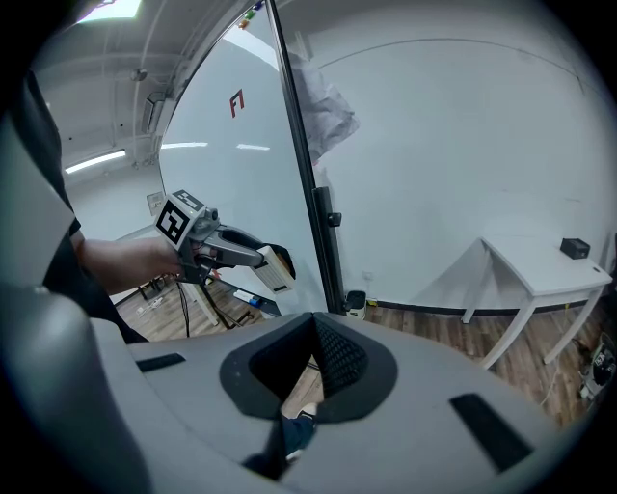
1. Say which is more distant from the camera: the spot at pixel (368, 248) or the spot at pixel (264, 267).
spot at pixel (368, 248)
2. Say which is more distant from the camera: the spot at pixel (369, 130) or the spot at pixel (271, 299).
spot at pixel (369, 130)
3. Say which is more distant from the camera: the spot at pixel (431, 227) or the spot at pixel (277, 129).
spot at pixel (431, 227)
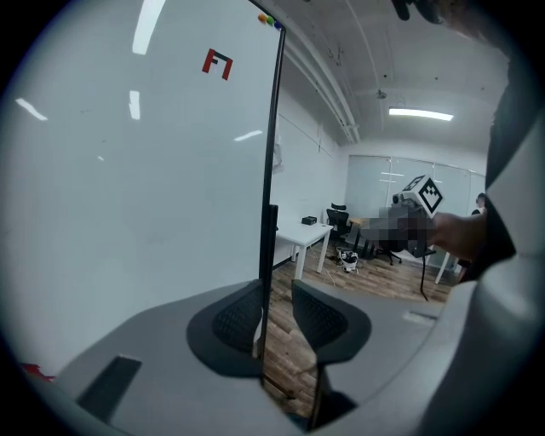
4. Say which is more distant from the camera: the spot at pixel (196, 126) or the spot at pixel (347, 160).
spot at pixel (347, 160)
5. Say which is more distant from the camera: the spot at pixel (385, 280) or the spot at pixel (270, 133).
spot at pixel (385, 280)
6. Say which is more distant from the camera: the spot at pixel (334, 257) or the spot at pixel (178, 141).
spot at pixel (334, 257)
